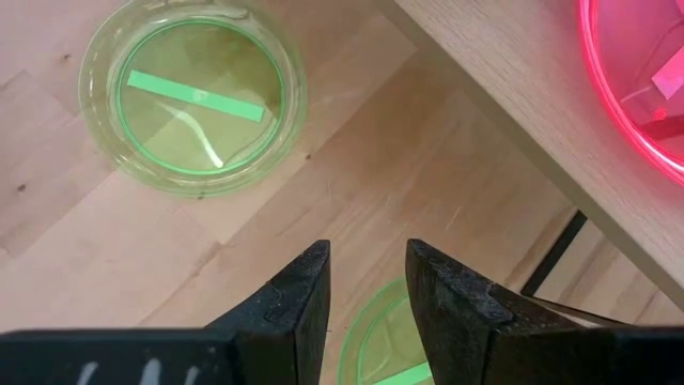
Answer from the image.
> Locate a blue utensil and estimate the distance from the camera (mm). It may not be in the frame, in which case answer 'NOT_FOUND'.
NOT_FOUND
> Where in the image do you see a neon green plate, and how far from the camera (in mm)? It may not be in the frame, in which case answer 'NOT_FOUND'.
<387, 341>, 268 millimeters
